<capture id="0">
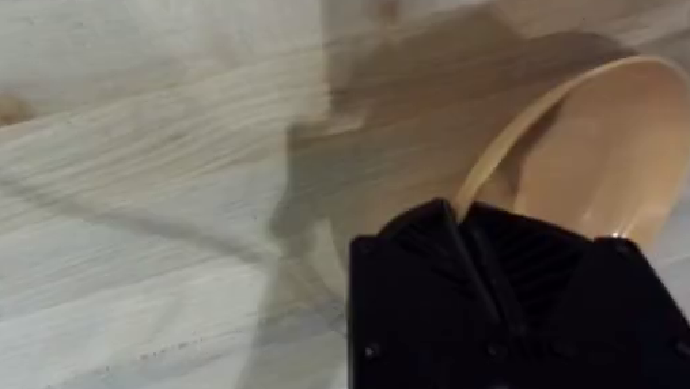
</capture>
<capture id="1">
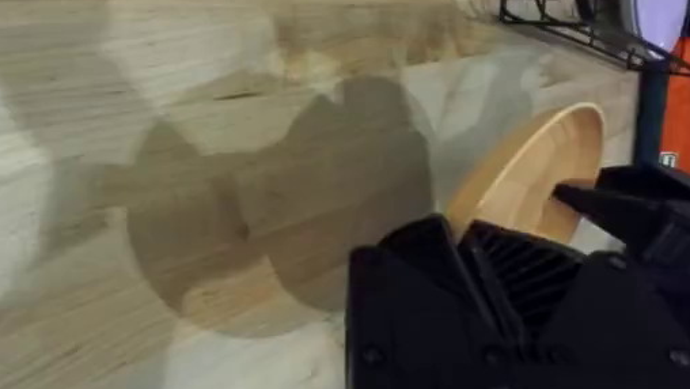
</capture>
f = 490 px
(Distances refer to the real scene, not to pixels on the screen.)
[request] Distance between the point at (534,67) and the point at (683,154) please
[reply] 37.5cm.
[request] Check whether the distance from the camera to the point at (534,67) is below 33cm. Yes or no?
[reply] No.
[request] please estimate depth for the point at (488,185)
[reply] 19.9cm.
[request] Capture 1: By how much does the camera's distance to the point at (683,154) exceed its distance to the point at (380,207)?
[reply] 33.4cm.
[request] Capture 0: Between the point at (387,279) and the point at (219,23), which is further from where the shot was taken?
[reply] The point at (219,23).
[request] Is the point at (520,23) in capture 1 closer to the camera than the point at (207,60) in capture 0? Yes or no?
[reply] No.
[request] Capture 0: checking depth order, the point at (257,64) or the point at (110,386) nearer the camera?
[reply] The point at (257,64).
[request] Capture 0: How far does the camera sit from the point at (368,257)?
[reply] 15.6cm.
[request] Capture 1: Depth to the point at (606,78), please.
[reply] 63.6cm.
